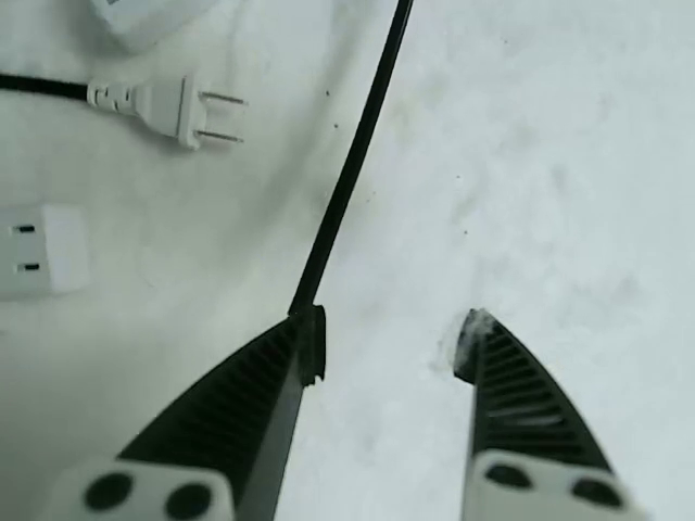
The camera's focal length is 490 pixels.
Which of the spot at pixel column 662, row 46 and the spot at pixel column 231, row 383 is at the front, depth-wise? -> the spot at pixel column 231, row 383
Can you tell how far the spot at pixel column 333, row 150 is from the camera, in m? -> 0.178 m
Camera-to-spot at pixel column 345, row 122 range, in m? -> 0.178 m
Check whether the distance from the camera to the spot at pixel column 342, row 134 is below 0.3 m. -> yes
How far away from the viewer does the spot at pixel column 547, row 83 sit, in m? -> 0.181 m
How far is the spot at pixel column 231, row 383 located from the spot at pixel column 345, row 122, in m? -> 0.109 m
